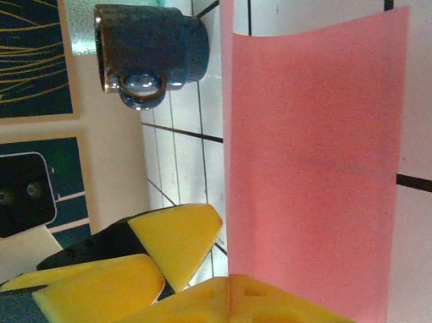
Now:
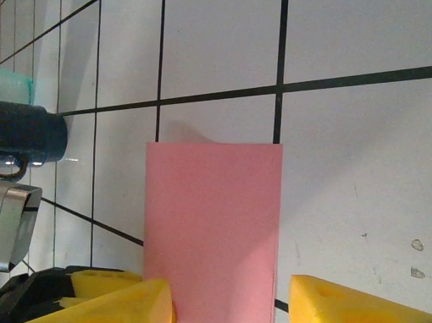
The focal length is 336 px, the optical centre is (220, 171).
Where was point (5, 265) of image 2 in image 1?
moved
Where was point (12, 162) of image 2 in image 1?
[149, 84]
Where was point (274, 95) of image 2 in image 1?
out of view
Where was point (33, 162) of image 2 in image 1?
[172, 83]
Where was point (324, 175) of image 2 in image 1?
out of view
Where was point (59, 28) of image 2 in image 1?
out of view
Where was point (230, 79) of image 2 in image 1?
out of view
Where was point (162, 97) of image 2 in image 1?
out of view
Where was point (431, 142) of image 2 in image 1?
out of view
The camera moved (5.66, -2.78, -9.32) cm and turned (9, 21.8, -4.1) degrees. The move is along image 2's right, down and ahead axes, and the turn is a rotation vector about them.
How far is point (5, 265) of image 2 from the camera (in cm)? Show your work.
In image 1: it moved, so can't triangulate
Estimated depth ≈ 17.5 cm
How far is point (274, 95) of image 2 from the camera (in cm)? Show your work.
In image 1: out of view, so can't triangulate
Estimated depth ≈ 15.8 cm
